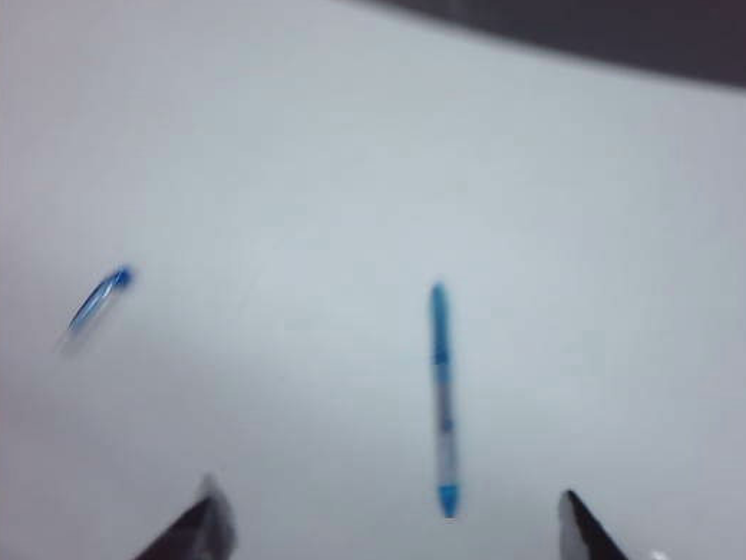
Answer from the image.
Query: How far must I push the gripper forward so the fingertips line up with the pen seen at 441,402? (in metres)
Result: 0.220 m
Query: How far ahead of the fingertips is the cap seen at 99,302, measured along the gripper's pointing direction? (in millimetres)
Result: 285 mm
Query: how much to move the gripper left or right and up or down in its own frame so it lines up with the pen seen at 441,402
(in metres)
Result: 0.003 m left / 0.199 m down
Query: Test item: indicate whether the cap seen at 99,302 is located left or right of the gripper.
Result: Left
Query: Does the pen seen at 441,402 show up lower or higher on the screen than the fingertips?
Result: Higher
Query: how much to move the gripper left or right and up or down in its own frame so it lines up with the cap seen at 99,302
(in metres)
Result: 0.232 m left / 0.177 m down
